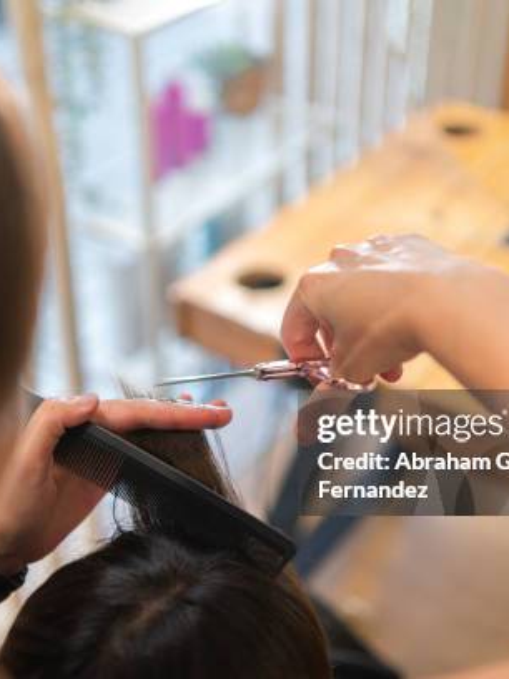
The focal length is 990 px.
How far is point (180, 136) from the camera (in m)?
1.757
